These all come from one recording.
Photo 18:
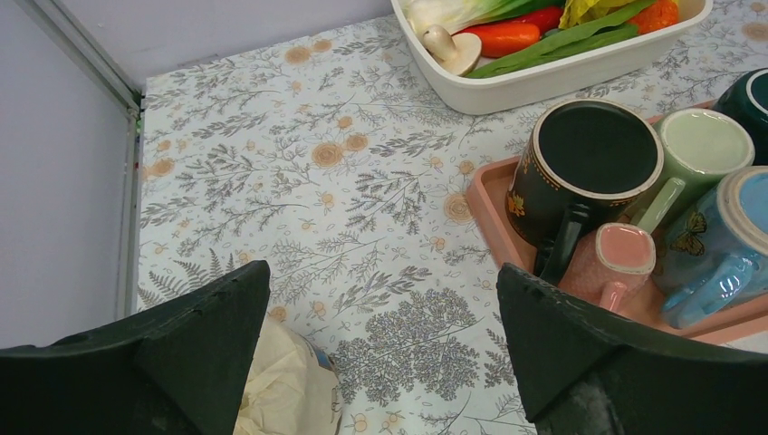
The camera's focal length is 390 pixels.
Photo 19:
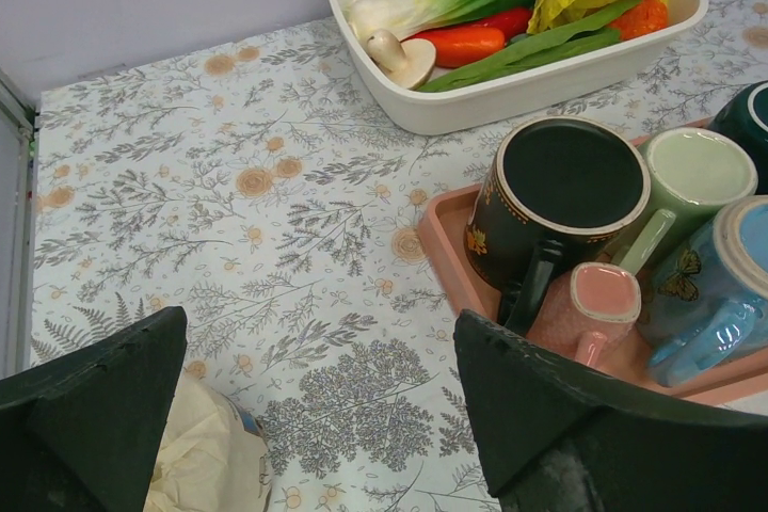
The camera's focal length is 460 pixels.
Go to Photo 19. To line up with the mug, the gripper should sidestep right.
